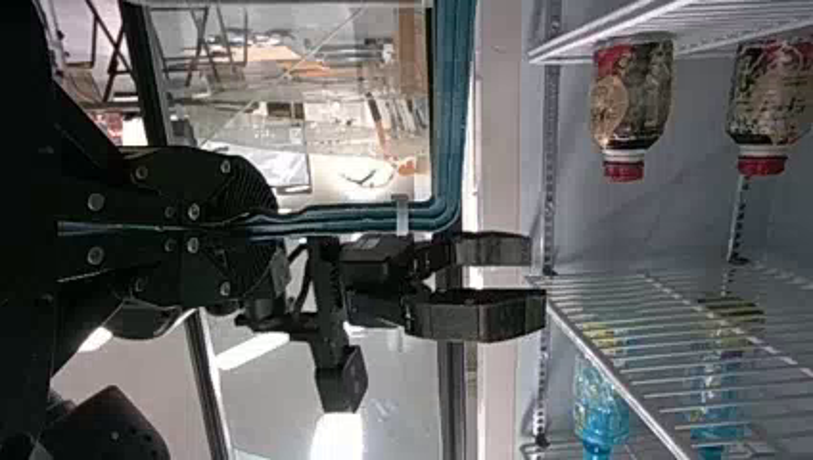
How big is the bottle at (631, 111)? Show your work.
Actual span ≈ 13.4 cm
Edges: (631, 37), (631, 181)
Apparent span = 181 - 37 = 144 px
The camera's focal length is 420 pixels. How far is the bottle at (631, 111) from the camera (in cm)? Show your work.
Distance from the camera = focal length · actual span / apparent span = 420 · 13.4 / 144 = 39.1 cm
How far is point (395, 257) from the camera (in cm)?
30.3
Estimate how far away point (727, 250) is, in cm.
59.9
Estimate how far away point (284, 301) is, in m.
0.37
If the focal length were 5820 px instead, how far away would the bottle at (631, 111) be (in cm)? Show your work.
Distance from the camera = focal length · actual span / apparent span = 5820 · 13.4 / 144 = 541.6 cm
